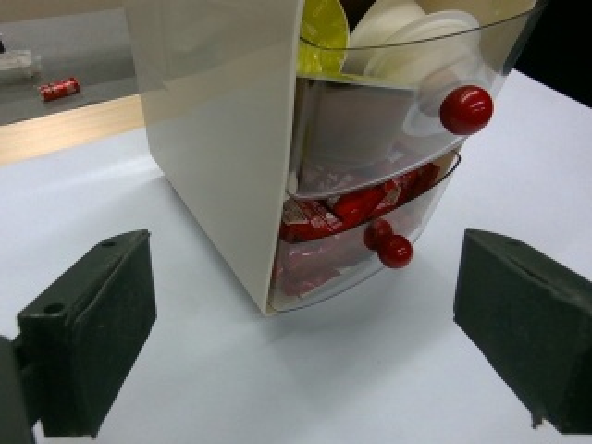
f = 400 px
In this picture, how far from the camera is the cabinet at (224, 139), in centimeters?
17.2 cm
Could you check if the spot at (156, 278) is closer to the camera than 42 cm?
Yes
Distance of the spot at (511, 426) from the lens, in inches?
8.3 in
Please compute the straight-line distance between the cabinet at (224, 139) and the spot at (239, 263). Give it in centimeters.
7.2 cm
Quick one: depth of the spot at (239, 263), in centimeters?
21.5 cm
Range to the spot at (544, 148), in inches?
15.4 in
